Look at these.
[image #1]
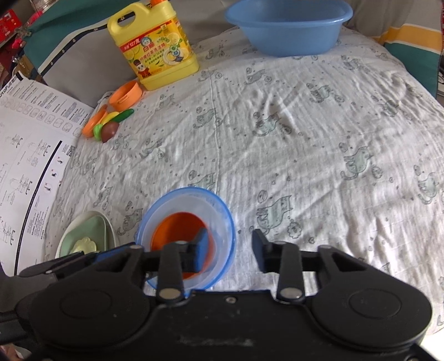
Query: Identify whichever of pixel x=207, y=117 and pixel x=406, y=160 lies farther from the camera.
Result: Pixel x=207, y=117
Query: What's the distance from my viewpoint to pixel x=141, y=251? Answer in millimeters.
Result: 86 millimetres
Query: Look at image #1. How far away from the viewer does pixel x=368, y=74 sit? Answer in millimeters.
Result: 268 millimetres
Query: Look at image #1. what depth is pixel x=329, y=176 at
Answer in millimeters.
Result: 205 millimetres
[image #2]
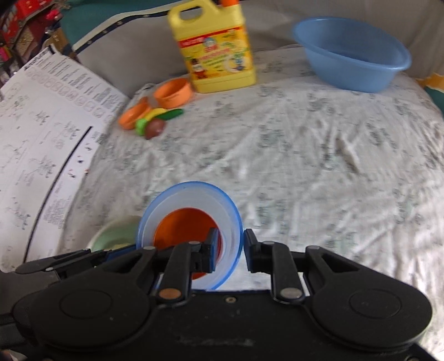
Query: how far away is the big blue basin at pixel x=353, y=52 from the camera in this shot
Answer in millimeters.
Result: 402 millimetres
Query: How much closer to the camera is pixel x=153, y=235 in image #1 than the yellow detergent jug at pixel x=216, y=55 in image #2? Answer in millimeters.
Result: 210 millimetres
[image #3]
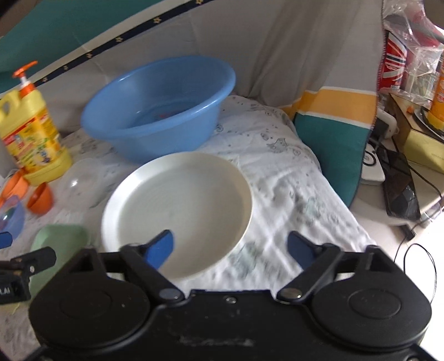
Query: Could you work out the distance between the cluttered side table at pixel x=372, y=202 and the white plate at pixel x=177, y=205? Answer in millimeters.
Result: 307 millimetres
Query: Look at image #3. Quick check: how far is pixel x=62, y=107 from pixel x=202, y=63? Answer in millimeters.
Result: 378 millimetres
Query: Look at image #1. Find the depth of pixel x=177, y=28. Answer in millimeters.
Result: 332 millimetres
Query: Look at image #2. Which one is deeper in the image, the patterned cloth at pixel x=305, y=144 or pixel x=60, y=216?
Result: Pixel x=60, y=216
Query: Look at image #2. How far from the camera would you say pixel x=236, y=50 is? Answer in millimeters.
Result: 360 millimetres
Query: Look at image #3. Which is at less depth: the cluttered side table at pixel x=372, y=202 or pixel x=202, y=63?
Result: The cluttered side table at pixel x=372, y=202
